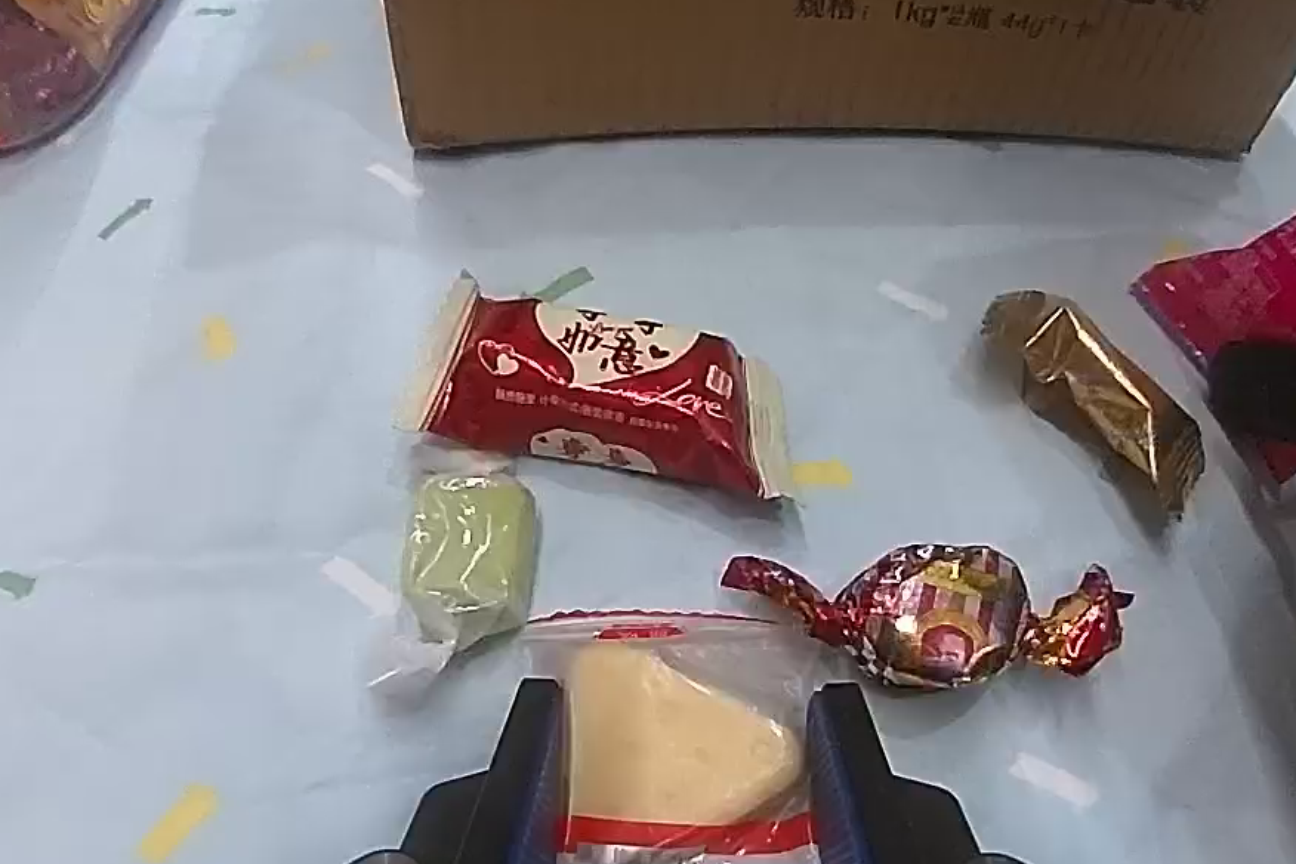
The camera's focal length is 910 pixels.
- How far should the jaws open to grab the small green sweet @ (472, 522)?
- approximately 2.0 cm
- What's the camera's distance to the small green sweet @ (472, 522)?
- approximately 13.7 cm
